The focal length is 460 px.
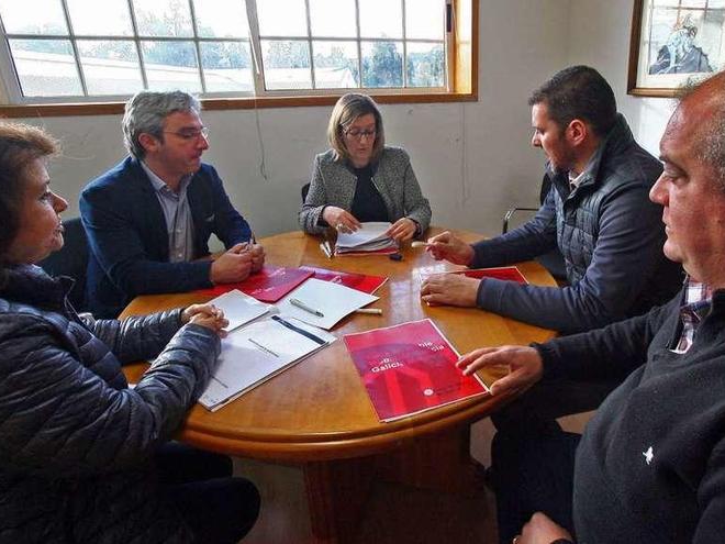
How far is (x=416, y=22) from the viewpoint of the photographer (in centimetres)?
264

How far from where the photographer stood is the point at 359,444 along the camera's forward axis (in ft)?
2.42

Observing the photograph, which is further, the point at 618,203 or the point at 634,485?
the point at 618,203

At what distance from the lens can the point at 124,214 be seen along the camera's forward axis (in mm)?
1465

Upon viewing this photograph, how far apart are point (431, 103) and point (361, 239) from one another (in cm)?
139

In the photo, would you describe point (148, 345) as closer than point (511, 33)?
Yes

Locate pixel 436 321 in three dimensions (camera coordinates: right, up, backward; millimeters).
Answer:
(177, -117, -1091)

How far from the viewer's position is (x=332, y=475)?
1.14 m

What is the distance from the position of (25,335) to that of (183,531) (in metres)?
0.44

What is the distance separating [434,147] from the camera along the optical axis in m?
2.77

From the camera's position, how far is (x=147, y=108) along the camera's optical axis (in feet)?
5.03

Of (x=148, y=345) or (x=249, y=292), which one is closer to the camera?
(x=148, y=345)

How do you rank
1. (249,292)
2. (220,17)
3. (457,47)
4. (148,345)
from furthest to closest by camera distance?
(457,47) > (220,17) > (249,292) > (148,345)

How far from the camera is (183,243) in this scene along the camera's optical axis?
1.71 meters

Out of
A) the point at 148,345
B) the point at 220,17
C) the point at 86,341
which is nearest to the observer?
the point at 86,341

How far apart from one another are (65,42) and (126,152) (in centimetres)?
55

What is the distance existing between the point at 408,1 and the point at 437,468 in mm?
2429

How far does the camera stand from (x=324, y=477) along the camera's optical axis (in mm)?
1111

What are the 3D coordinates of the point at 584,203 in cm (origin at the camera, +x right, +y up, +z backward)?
(59, 18, -121)

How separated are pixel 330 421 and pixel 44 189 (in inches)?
24.5

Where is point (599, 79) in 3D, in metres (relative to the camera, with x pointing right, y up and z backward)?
(0.61, 0.49, -1.17)

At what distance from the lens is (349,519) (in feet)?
4.24

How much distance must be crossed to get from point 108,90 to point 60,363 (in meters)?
2.06
